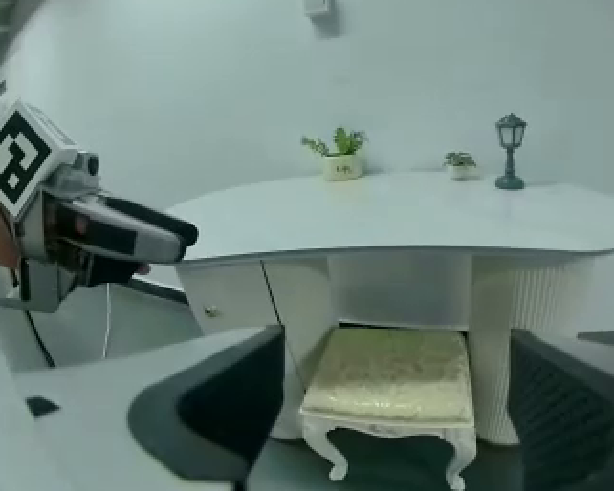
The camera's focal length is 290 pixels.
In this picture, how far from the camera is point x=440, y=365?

I'd say 60 cm.

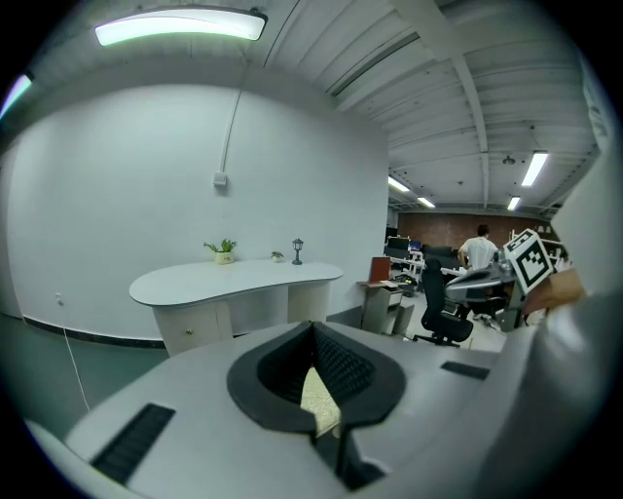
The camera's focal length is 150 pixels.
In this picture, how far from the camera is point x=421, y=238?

I'd say 460 cm.

